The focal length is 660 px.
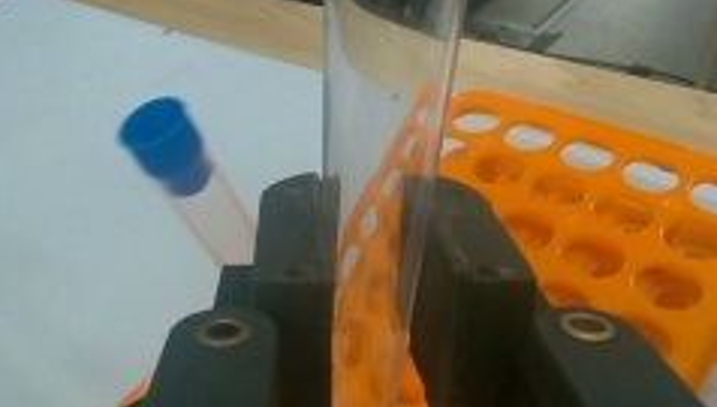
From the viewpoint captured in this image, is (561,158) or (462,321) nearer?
(462,321)

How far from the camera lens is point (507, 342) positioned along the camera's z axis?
0.262 ft

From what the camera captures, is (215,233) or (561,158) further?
(561,158)

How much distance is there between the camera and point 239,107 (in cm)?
37.9

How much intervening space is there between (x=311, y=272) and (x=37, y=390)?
8.45 inches

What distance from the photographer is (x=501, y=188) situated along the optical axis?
0.231 meters

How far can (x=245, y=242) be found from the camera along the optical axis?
17.3 centimetres

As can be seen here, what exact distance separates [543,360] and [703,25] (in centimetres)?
184.3

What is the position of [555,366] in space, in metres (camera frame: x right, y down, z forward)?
(0.021, 0.017, 0.069)

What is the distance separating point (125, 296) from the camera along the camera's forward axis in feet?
0.911

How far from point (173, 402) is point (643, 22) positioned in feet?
6.099

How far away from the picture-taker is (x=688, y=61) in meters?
1.552

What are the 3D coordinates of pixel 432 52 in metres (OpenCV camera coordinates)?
(0.007, -0.014, 0.063)

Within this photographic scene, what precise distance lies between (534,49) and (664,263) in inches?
60.91

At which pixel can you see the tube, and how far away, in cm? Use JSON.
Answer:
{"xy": [381, 164], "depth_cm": 7.1}

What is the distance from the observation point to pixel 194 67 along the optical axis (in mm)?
421

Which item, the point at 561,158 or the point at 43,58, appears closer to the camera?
the point at 561,158

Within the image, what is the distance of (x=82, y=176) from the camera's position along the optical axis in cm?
34.6
